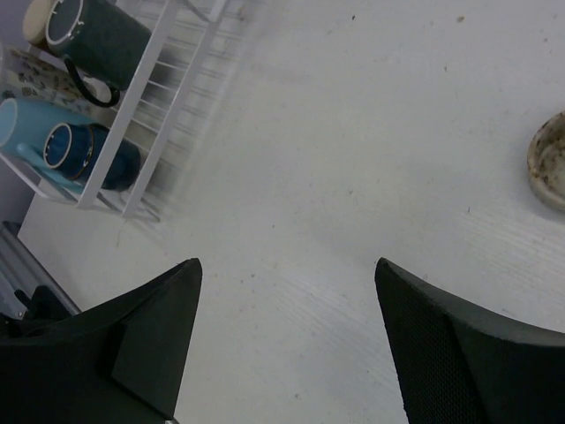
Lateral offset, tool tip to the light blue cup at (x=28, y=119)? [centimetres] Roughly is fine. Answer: 28 centimetres left
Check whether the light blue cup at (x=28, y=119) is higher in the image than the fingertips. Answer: yes
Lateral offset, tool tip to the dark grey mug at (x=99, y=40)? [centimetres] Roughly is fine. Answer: 21 centimetres left
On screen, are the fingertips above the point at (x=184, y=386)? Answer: yes
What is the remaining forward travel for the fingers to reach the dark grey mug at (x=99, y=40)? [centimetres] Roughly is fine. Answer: 32 centimetres
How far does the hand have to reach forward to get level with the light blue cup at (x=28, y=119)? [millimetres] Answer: 235 millimetres
